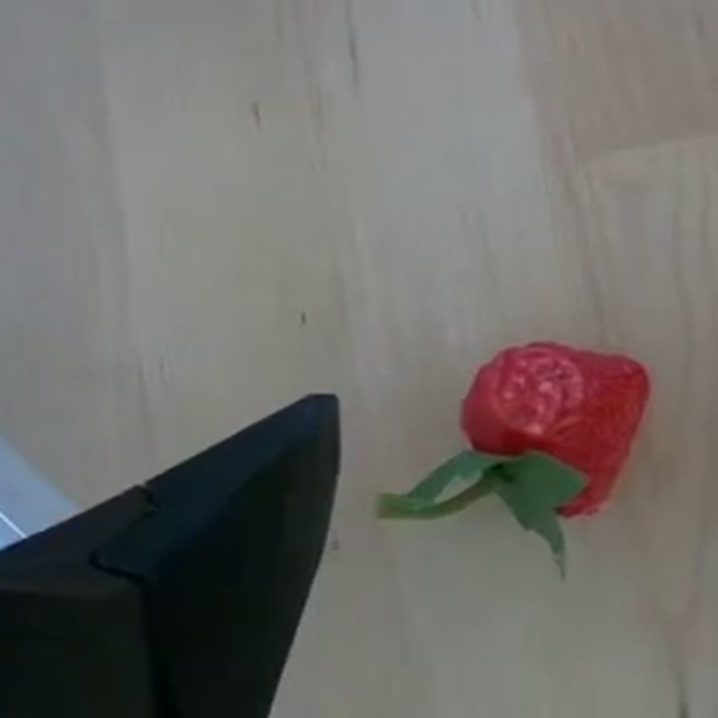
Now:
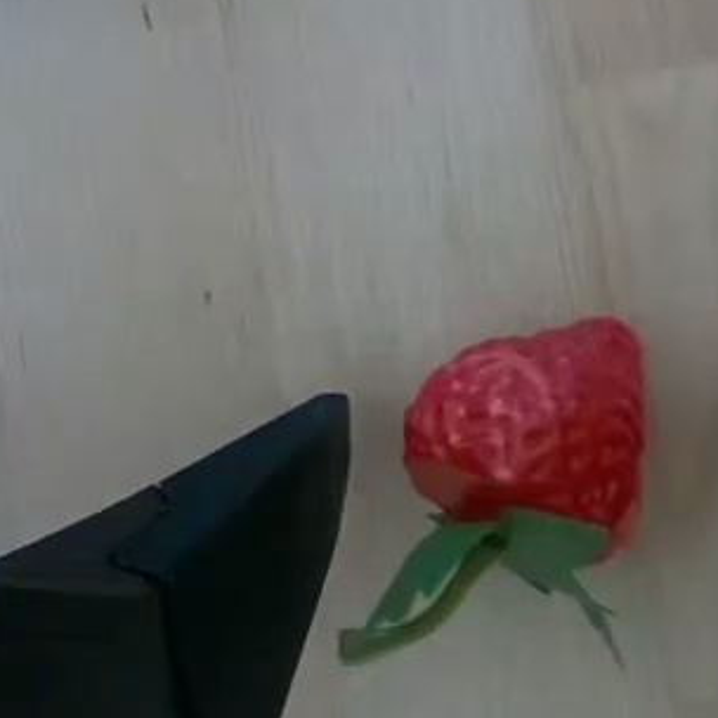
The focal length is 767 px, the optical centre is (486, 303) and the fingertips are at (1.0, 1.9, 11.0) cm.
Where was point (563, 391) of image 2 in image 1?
[591, 389]
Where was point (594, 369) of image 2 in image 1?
[614, 379]
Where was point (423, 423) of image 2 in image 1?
[489, 385]
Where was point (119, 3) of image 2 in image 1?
[234, 101]
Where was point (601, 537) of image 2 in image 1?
[584, 480]
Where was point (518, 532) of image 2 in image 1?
[529, 471]
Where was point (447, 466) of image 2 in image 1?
[496, 415]
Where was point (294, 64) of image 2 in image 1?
[366, 146]
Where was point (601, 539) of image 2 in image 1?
[583, 481]
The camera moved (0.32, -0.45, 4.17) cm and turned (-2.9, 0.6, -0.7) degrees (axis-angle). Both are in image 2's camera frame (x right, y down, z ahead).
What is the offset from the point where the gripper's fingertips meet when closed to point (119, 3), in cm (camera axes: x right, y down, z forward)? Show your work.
Same point in image 1: (234, 101)
Lens distortion: small
Corrected for the turn = (234, 101) rotated by (2.9, -0.6, 0.7) degrees = (224, 55)
Disparity in x = 224 - 119 = 105 px
Pixels from centre = 224 - 486 = -262 px
Depth = (focal length × move right - pixels from centre × move ahead) / disparity = (767 × 0.32 - (-262) × 4.17) / 105 = (245.44 - (-1092.54)) / 105 = 1337.98 / 105 = 12.7 cm
Right of the camera = (x - centre x) × depth / focal length = (119 - 486) × 12.7 / 767 = -6.1 cm
Down from the camera = (y - centre y) × depth / focal length = (3 - 303) × 12.7 / 767 = -5.0 cm
From the fingertips = (right, down, depth) - fingertips = (-6.1, -5.0, 12.7) - (1.0, 1.9, 11.0) = (-7.1, -6.9, 1.7) cm
Between the fingers? no
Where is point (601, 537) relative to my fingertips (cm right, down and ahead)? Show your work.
Same point in image 1: (584, 480)
Lens distortion: small
Corrected for the turn = (584, 480) rotated by (2.9, -0.6, 0.7) degrees = (573, 440)
Disparity in y = 440 - 537 = -97 px
Pixels from centre = 440 - 303 = 137 px
Depth = (focal length × move down - pixels from centre × move ahead) / disparity = (767 × (-0.45) - 137 × 4.17) / (-97) = (-345.15 - 571.29) / (-97) = -916.44 / (-97) = 9.4 cm
Right of the camera = (x - centre x) × depth / focal length = (601 - 486) × 9.4 / 767 = 1.4 cm
Down from the camera = (y - centre y) × depth / focal length = (537 - 303) × 9.4 / 767 = 2.9 cm
From the fingertips = (right, down, depth) - fingertips = (1.4, 2.9, 9.4) - (1.0, 1.9, 11.0) = (0.4, 1.0, -1.6) cm
Between the fingers? yes
